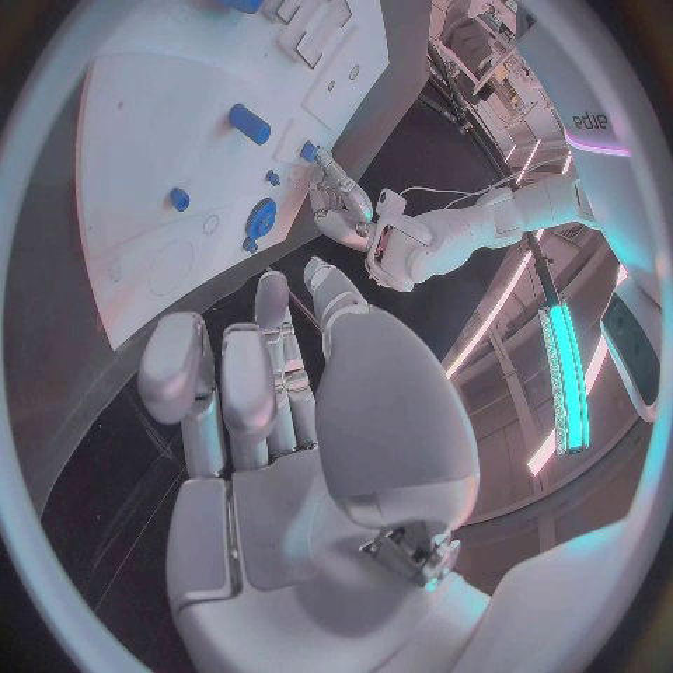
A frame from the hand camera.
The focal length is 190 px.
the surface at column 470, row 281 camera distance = 0.887 metres
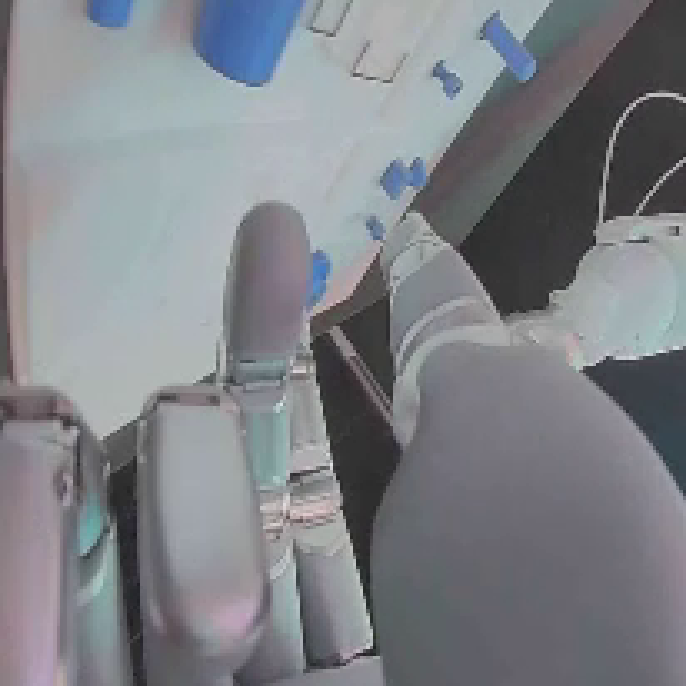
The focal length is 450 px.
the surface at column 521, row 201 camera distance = 0.809 metres
